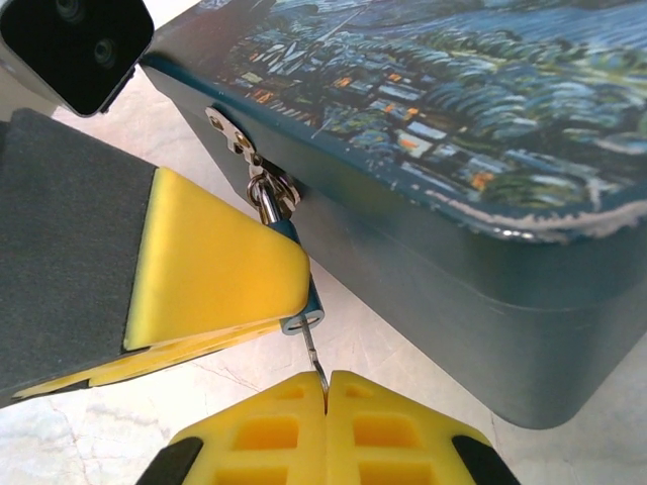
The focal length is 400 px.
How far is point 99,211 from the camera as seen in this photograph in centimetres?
7.3

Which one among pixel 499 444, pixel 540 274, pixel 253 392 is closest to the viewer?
pixel 540 274

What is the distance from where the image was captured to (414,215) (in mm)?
63

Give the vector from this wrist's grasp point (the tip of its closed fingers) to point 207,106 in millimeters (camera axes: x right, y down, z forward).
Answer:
(-34, -75, 23)

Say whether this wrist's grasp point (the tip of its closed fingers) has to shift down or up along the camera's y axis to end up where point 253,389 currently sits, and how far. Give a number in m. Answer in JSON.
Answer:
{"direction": "down", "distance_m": 0.033}

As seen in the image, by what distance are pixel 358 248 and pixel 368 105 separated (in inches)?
1.79

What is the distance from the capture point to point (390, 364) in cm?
15.8

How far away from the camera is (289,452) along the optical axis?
6.0cm

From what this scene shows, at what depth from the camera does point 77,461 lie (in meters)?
0.23

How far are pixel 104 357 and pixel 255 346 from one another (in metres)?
0.13

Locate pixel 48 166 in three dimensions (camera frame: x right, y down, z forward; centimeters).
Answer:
(-5.1, -1.5, 7.4)

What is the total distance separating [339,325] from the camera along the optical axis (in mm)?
177

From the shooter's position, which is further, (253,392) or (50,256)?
(253,392)

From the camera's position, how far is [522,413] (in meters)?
0.11

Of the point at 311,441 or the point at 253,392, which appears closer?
the point at 311,441

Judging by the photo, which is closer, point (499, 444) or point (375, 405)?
point (375, 405)

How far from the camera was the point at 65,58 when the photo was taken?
0.381 feet

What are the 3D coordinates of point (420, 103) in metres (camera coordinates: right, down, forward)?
(0.018, -0.025, 0.070)

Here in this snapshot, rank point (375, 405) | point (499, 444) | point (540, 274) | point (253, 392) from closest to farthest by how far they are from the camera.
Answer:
1. point (540, 274)
2. point (375, 405)
3. point (499, 444)
4. point (253, 392)

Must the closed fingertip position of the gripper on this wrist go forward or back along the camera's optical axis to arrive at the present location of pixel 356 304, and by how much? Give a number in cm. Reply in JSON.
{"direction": "forward", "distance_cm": 8.4}

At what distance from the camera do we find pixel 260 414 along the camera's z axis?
7.1 cm

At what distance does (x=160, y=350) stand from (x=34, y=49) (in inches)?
3.65

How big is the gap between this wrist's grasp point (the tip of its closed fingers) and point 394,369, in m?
0.07

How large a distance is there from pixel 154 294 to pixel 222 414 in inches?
0.98

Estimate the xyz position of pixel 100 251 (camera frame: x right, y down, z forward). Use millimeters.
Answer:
(-39, 1, 71)

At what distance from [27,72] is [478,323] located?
136mm

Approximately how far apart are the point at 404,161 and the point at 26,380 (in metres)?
0.07
